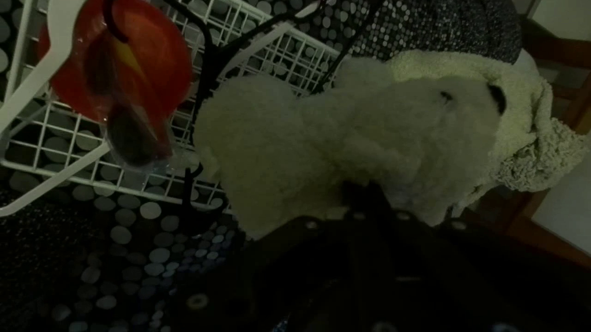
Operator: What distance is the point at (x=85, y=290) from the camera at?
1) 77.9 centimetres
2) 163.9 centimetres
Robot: 1
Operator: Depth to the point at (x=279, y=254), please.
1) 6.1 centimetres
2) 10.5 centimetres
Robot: 2
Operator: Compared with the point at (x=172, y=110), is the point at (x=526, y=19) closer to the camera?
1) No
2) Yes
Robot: 1
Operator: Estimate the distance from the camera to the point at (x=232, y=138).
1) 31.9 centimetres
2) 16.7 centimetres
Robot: 2
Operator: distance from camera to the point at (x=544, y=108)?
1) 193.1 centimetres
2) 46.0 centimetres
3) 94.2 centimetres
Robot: 3
